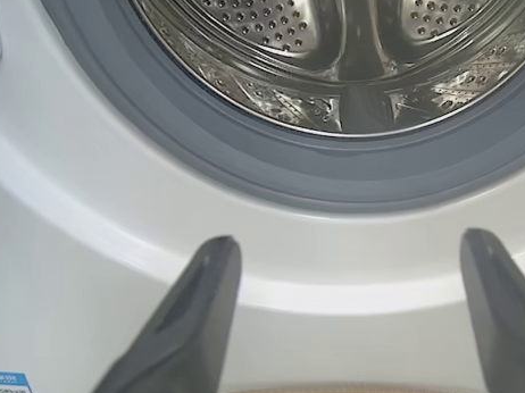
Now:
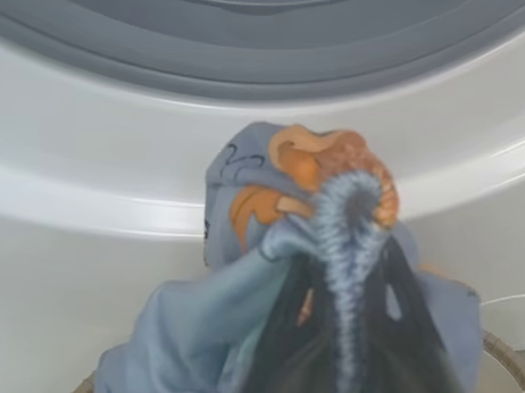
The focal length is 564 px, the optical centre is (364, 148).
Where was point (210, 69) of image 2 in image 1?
[307, 189]
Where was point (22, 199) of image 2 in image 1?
[169, 269]
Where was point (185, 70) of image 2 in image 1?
[291, 189]
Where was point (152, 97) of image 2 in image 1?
[267, 205]
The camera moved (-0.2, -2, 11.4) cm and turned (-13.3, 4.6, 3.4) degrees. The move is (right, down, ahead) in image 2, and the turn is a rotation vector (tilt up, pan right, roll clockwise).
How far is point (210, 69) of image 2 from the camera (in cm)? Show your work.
Same point in image 1: (307, 189)
Lens distortion: small
Without the rotation = (307, 189) rotated by (13.3, -4.6, -3.4) degrees = (258, 62)
Disparity in x = 258 - 210 = 48 px
Pixels from centre = 258 - 364 = -106 px
Depth = (focal length * move right - pixels from centre * move ahead) / disparity = (564 * (-0.2) - (-106) * 11.4) / 48 = (-112.8 - (-1208.4)) / 48 = 1095.6 / 48 = 22.8 cm
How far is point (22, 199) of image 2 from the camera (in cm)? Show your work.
Same point in image 1: (169, 269)
Lens distortion: small
Without the rotation = (169, 269) rotated by (13.3, -4.6, -3.4) degrees = (126, 151)
Disparity in x = 126 - 22 = 104 px
Pixels from centre = 126 - 364 = -238 px
Depth = (focal length * move right - pixels from centre * move ahead) / disparity = (564 * (-0.2) - (-238) * 11.4) / 104 = (-112.8 - (-2713.2)) / 104 = 2600.4 / 104 = 25.0 cm
